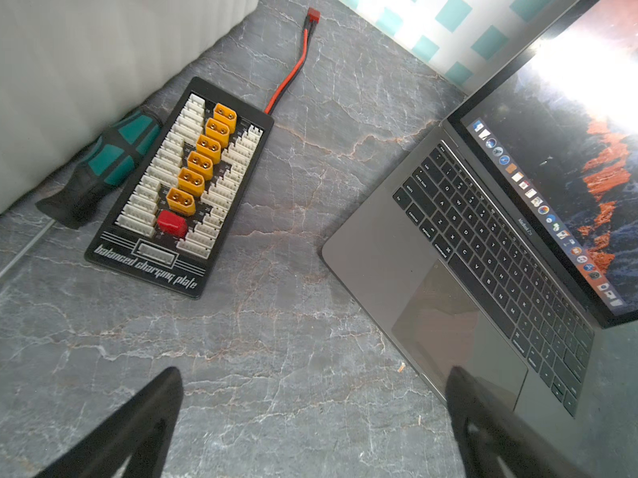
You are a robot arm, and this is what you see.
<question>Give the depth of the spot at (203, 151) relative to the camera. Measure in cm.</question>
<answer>approx. 18.1 centimeters</answer>
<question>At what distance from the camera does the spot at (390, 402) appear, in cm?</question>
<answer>approx. 21.3 centimeters</answer>
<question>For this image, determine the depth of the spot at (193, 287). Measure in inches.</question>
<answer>approx. 6.5 inches</answer>
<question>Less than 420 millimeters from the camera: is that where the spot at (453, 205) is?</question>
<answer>yes</answer>
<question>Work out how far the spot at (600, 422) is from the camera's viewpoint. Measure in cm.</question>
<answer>approx. 28.9 centimeters</answer>
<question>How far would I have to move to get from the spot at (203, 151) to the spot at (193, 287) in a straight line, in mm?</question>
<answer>approx. 87 millimeters</answer>
